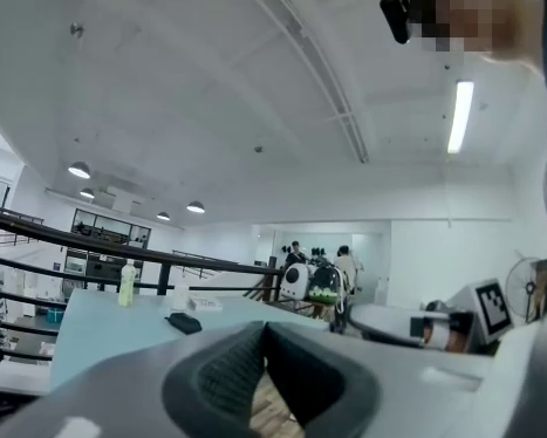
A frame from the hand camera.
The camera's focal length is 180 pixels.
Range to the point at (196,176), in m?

It's about 5.073 m away.

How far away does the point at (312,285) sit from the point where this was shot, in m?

Roughly 1.981 m from the viewpoint.

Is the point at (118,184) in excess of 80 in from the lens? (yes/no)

Yes

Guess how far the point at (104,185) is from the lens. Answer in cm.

456.3 cm, roughly.

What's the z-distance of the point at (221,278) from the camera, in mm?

The depth is 3380 mm.

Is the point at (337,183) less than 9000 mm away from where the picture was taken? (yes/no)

Yes

